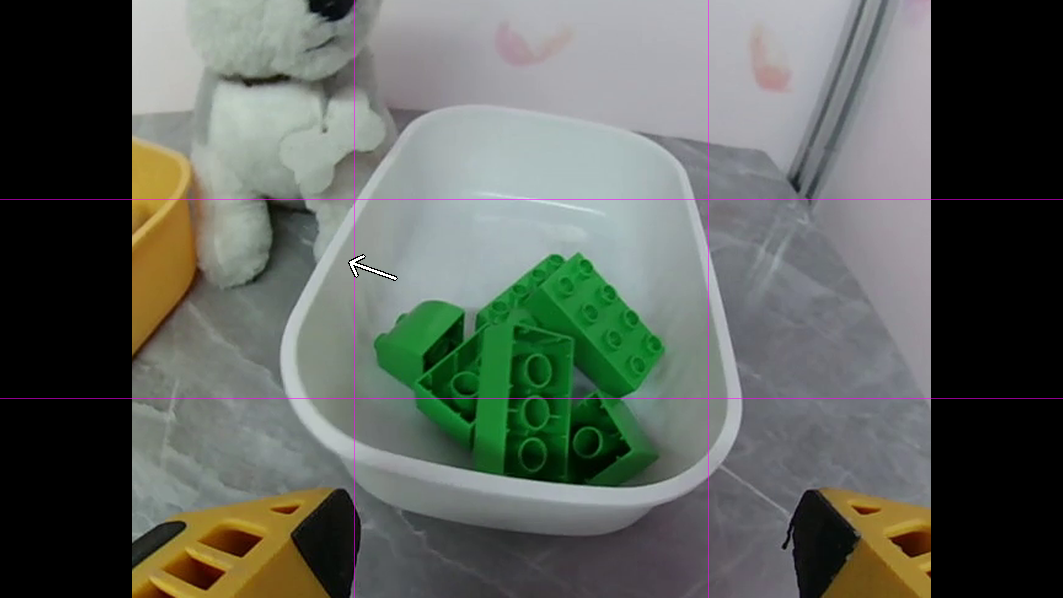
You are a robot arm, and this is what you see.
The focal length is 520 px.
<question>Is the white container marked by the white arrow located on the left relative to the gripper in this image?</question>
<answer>Yes</answer>
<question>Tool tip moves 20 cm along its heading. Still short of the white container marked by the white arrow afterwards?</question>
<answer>No</answer>
